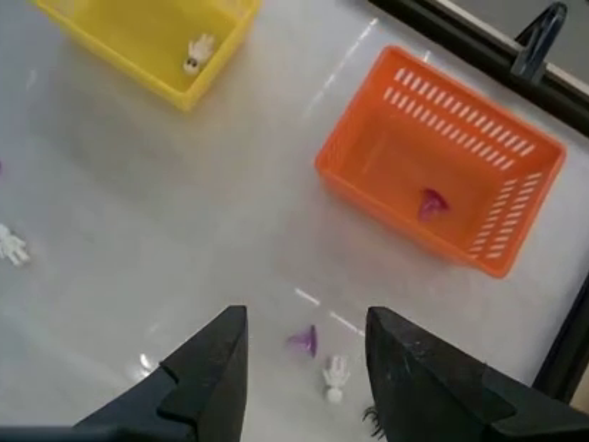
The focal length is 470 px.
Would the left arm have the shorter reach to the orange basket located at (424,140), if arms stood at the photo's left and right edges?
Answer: no
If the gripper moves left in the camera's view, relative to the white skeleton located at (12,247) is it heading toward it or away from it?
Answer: toward it
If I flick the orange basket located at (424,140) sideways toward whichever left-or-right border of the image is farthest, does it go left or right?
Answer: left
